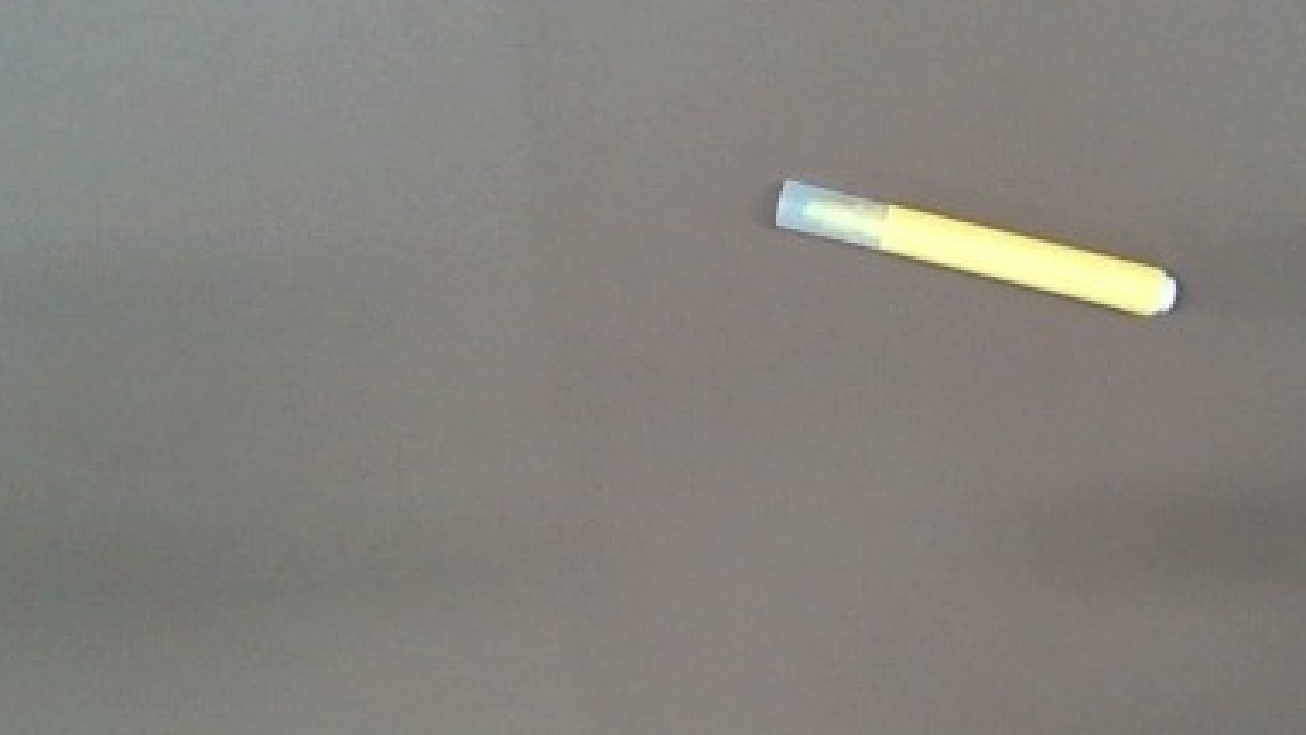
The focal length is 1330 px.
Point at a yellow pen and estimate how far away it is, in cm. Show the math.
Location: (811, 210)
Edge pixels: (777, 203), (1173, 296)
Span in the image = sqrt((1173 - 777)^2 + (296 - 203)^2) = 407 px
Actual span: about 13.4 cm
Depth = focal length * actual span / span in the image = 1330 * 13.4 / 407 = 43.8 cm
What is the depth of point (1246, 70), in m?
0.416
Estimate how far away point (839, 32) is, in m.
0.419
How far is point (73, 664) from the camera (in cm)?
51.2
